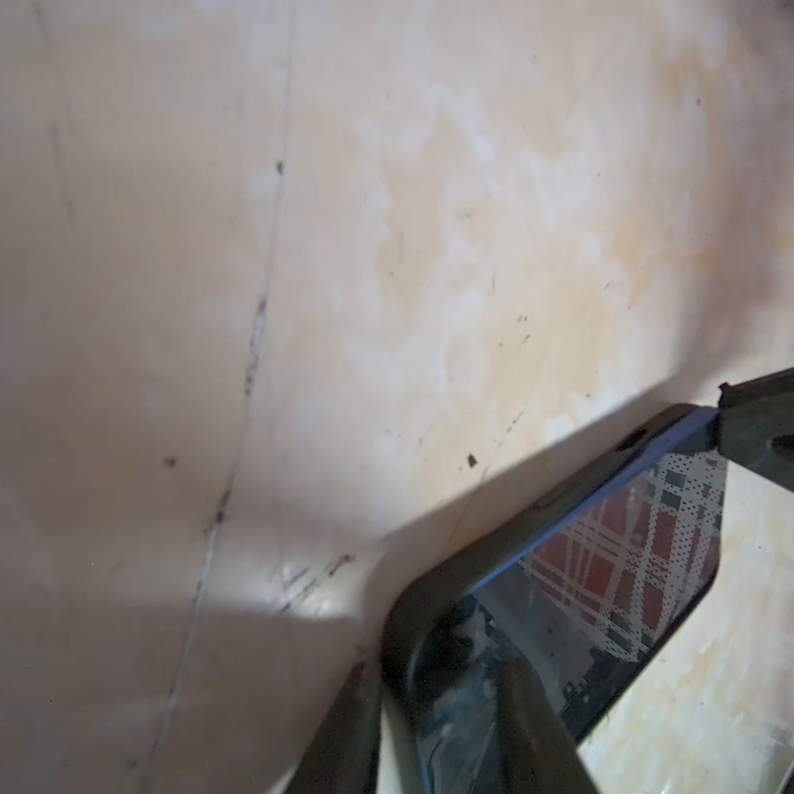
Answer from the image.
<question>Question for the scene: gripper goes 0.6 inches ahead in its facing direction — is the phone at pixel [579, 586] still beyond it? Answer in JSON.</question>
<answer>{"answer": true}</answer>
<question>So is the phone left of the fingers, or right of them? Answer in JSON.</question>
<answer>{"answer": "right"}</answer>
